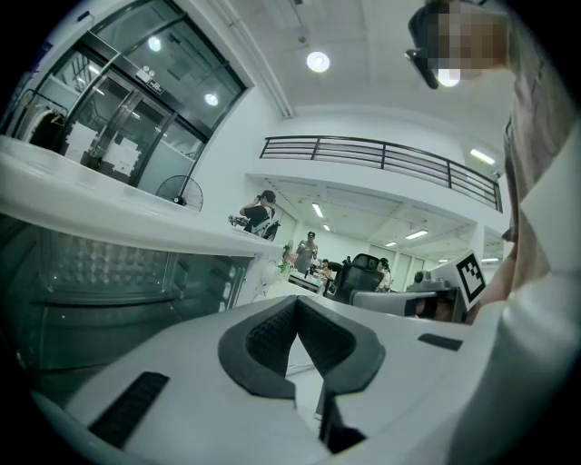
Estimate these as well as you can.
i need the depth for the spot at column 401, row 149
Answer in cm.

222.6 cm

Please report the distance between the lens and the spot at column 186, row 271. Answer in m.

0.254 m

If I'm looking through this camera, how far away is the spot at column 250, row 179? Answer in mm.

3535 mm

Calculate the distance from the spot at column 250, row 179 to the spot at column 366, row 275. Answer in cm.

350.7 cm

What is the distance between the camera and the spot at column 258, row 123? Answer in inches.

122.4 in

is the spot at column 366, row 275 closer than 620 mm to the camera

no

